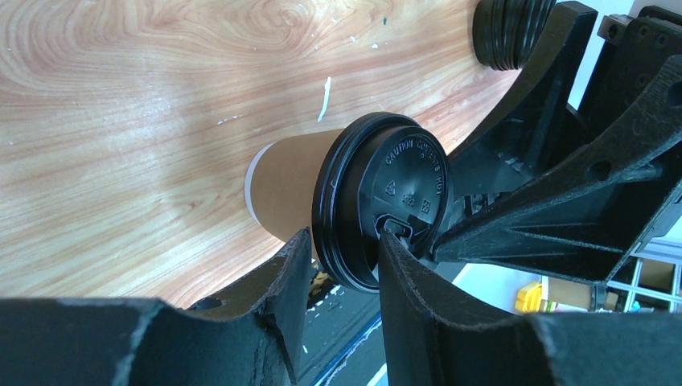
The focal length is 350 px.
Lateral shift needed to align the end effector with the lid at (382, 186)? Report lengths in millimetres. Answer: Right: 17 millimetres
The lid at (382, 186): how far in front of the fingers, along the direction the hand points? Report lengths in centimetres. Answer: Approx. 1.9 centimetres
